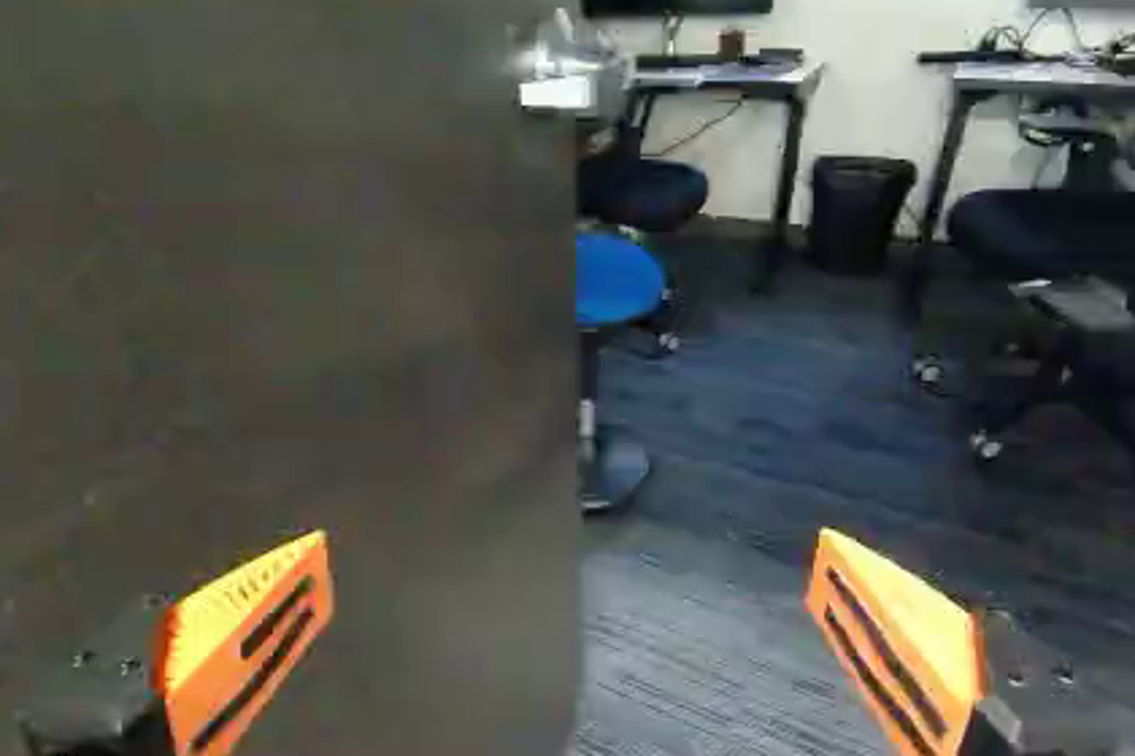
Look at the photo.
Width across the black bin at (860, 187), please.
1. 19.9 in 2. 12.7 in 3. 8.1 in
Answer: 2.
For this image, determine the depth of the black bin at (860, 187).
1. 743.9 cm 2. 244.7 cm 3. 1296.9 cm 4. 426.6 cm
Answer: 2.
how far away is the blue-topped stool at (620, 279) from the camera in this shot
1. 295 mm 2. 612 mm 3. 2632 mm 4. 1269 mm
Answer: 4.
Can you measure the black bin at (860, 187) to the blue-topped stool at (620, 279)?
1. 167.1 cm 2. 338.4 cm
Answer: 1.
